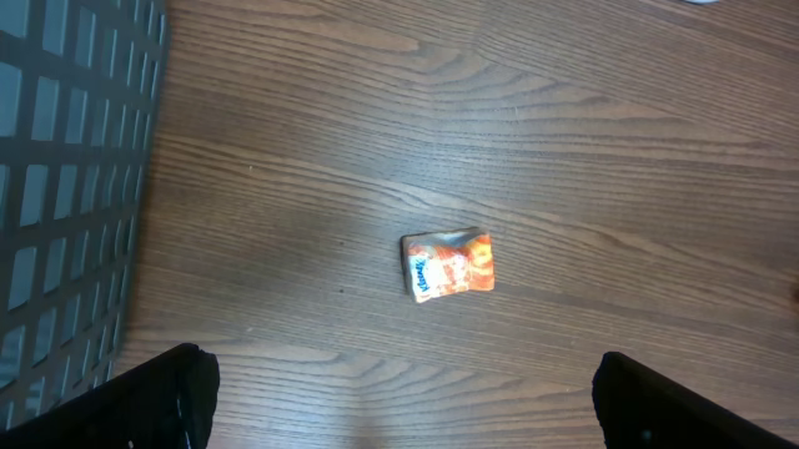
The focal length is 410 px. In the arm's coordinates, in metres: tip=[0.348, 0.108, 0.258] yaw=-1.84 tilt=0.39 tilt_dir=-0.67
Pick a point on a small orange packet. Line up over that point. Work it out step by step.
Small orange packet: pixel (447, 260)
Going straight down, the gripper lands at: (353, 233)
Error right in the picture ≈ 0.078 m
Error up in the picture ≈ -0.019 m
Picture right, in the arm's axes = (cos(yaw), sin(yaw)) = (cos(-1.84), sin(-1.84)) = (-0.266, -0.964)
Picture up, in the arm's axes = (-sin(yaw), cos(yaw)) = (0.964, -0.266)
Move = error right · picture right + error up · picture up = 0.078 · (-0.266, -0.964) + (-0.019) · (0.964, -0.266) = (-0.039, -0.070) m
Goal = tip + move = (0.348, 0.108) + (-0.039, -0.070) = (0.309, 0.038) m
Distance to move = √((-0.039)² + (-0.070)²) = 0.080 m
Lined up already (within 0.02 m)? 0.080 ≥ 0.02, so no
